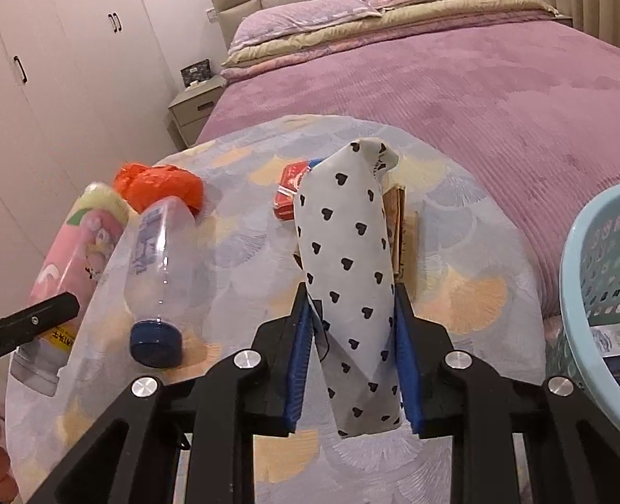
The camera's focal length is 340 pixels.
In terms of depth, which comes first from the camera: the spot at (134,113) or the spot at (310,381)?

The spot at (310,381) is closest.

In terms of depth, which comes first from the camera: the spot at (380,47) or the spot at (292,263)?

The spot at (292,263) is closest.

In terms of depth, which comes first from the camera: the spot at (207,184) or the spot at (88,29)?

The spot at (207,184) is closest.

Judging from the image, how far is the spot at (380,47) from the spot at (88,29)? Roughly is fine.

My estimate is 149 centimetres.

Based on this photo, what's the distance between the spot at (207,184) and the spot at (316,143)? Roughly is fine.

Close to 14 centimetres.

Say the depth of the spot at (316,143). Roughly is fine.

Approximately 36 centimetres.

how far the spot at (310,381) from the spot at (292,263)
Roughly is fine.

The distance is about 10 centimetres.

